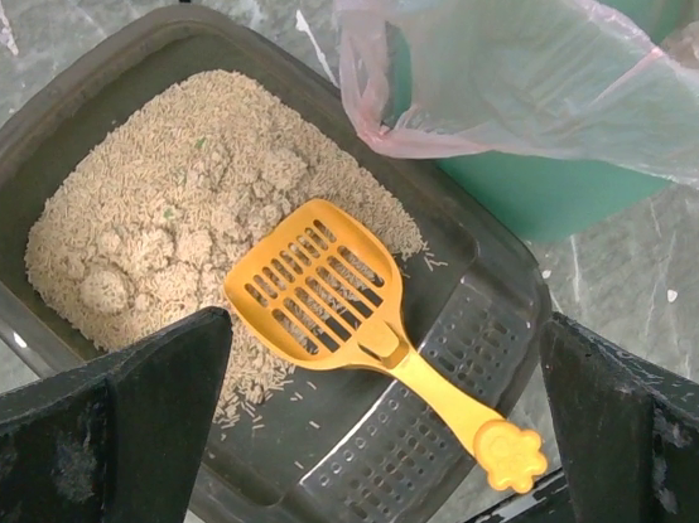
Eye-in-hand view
the litter box @ (332, 488) lateral position vs fingertips ... 36 millimeters to the left
TCP to the orange slotted scoop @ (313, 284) along tool axis ... 156 millimeters
tool tip to the litter box @ (332, 488) along axis ... 14 millimeters
